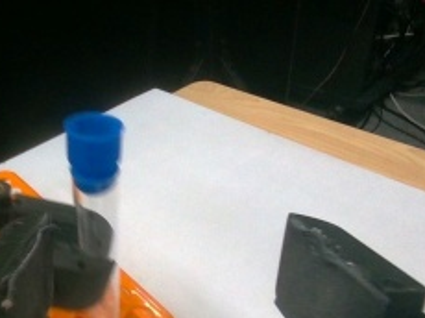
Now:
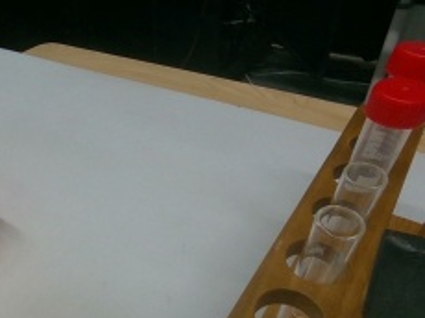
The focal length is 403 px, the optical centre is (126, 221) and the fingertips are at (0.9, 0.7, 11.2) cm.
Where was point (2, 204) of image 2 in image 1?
[190, 316]
